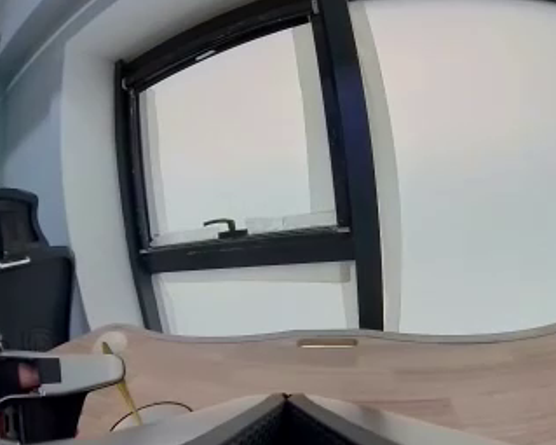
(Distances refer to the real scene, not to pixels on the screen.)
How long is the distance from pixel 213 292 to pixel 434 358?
2.591 ft

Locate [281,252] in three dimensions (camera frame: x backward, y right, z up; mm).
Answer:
(-824, 10, -93)

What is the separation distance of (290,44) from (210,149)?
0.456 metres

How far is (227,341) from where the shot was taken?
504mm

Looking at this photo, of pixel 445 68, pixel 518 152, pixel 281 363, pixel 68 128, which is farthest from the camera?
pixel 68 128

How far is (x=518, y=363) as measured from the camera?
0.892ft

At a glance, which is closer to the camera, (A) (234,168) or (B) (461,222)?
(B) (461,222)

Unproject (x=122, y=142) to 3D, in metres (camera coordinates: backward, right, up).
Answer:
(-0.972, -0.612, 0.328)

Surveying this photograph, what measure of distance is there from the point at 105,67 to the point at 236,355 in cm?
119.2

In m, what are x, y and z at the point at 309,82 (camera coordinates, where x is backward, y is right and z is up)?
(-0.821, 0.096, 0.455)

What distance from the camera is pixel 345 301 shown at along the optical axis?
798 mm

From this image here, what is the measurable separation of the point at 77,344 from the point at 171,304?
0.490m

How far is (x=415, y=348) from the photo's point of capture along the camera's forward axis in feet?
1.259

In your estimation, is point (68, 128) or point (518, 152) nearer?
point (518, 152)

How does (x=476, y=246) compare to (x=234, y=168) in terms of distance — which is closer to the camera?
(x=476, y=246)

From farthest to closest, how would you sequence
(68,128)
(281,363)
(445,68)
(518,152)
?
1. (68,128)
2. (445,68)
3. (518,152)
4. (281,363)

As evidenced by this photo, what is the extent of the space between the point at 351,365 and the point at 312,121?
71.4 cm

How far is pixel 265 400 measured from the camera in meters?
0.092

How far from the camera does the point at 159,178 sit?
3.383ft

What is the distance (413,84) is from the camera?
2.389 ft

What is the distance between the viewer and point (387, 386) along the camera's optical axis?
0.303 m

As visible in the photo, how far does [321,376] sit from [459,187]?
0.682 meters

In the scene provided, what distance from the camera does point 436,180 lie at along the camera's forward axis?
719mm
